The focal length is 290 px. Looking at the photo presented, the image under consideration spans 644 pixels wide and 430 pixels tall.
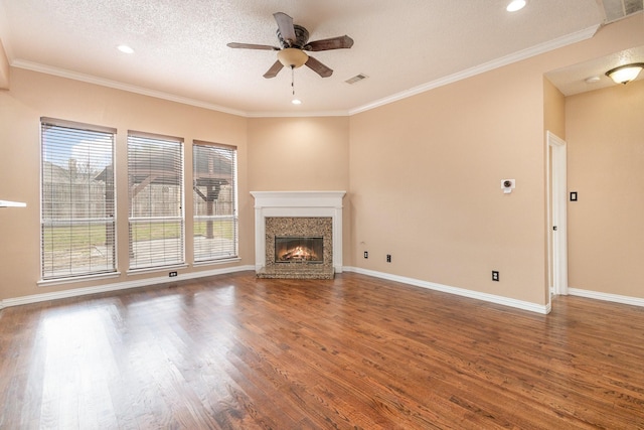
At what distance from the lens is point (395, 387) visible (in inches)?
78.1

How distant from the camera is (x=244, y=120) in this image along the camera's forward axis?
558 centimetres

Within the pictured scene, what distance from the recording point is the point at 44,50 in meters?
3.35

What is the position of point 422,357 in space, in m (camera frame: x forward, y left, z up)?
(2.37, -0.82, -1.18)

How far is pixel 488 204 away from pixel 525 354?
191cm

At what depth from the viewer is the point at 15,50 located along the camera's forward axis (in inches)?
131

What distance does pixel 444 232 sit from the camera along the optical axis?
165 inches

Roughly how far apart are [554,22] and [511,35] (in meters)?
0.36

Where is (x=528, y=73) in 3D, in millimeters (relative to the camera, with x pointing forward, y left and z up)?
(3357, -2412, 1655)

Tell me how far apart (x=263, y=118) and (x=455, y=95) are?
11.2 feet

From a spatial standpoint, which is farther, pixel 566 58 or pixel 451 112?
pixel 451 112

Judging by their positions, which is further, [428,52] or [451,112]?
[451,112]

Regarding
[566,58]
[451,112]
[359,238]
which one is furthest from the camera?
[359,238]

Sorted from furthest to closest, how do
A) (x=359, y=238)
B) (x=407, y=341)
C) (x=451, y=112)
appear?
(x=359, y=238) → (x=451, y=112) → (x=407, y=341)

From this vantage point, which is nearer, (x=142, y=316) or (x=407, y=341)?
(x=407, y=341)

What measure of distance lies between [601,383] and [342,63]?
153 inches

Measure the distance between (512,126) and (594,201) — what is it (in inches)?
62.7

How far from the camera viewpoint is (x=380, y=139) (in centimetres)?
501

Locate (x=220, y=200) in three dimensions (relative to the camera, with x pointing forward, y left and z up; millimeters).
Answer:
(5355, 1882, 262)

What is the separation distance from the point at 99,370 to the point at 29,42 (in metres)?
3.57

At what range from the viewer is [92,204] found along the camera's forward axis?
13.5 ft

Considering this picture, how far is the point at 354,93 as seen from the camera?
4633 millimetres

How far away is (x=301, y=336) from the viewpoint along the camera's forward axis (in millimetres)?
2760
